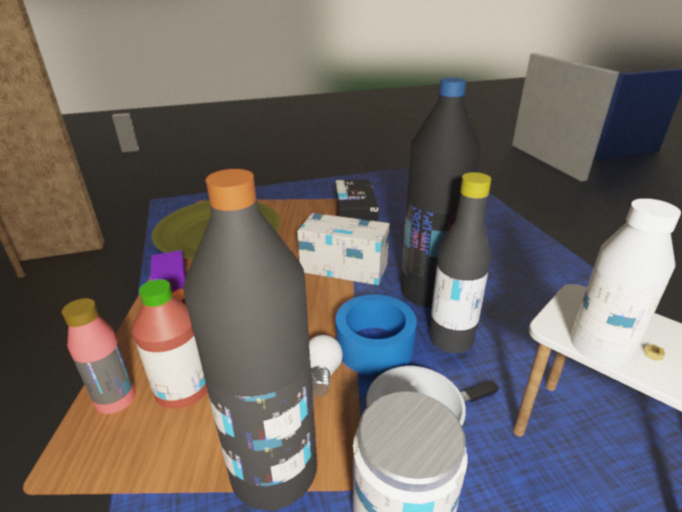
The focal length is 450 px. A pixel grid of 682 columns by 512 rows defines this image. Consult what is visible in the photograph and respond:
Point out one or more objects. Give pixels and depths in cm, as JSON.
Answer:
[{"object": "nut", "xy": [654, 352], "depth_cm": 38.0}, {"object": "plug", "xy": [479, 391], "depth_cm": 52.5}, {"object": "bottle", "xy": [435, 187], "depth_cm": 56.9}]

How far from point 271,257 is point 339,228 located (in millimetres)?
413

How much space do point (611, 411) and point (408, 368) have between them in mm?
231

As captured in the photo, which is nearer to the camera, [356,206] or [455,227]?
[455,227]

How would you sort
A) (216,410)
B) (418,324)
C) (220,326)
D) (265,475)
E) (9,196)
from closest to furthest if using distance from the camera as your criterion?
1. (220,326)
2. (216,410)
3. (265,475)
4. (418,324)
5. (9,196)

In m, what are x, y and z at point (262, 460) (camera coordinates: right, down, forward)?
(-0.066, 0.172, 0.379)

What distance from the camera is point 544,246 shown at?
2.659ft

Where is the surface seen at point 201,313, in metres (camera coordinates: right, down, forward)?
(-0.093, 0.038, 0.302)

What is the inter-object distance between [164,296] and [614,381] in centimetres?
52.8

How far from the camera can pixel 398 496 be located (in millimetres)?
326

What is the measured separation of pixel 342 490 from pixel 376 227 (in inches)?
15.52

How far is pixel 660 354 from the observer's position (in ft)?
1.241

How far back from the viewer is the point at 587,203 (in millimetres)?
2588

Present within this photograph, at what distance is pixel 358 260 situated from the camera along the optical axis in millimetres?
704

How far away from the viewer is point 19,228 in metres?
2.057

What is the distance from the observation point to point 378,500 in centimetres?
33.8

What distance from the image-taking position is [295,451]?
39.1 centimetres

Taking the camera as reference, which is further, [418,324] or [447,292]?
[418,324]
